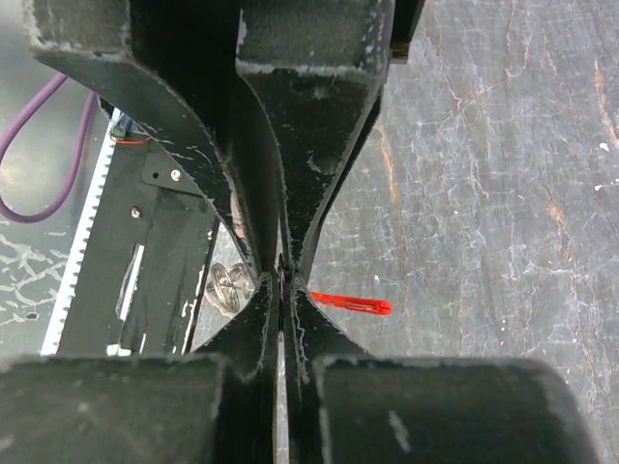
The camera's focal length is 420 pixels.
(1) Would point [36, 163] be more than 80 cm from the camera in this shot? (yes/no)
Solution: no
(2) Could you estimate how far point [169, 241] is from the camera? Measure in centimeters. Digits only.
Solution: 39.3
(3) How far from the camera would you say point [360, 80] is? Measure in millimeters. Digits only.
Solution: 60
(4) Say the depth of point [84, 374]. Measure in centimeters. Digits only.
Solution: 3.2
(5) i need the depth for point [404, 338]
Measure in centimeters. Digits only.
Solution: 40.1
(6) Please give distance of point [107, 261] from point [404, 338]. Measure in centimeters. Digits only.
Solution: 29.0
